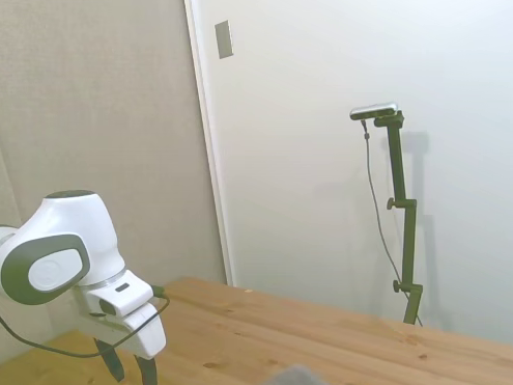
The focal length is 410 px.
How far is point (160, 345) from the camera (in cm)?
61.1
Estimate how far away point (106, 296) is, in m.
0.588
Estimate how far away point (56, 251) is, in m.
0.520
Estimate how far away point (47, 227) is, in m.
0.535
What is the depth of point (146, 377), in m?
0.654
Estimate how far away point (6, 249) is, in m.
0.510
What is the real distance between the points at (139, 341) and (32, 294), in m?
0.167
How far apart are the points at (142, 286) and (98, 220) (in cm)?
11.6
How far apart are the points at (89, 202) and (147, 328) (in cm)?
19.8
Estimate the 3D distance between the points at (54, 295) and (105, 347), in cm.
20.7
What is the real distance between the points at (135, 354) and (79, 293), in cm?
13.1
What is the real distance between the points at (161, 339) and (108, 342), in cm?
14.5
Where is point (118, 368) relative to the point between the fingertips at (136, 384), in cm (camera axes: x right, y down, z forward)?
-3.6, -2.1, 1.7
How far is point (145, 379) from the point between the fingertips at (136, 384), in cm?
6.7
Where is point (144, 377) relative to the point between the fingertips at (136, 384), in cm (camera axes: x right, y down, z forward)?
2.8, -3.2, -5.4
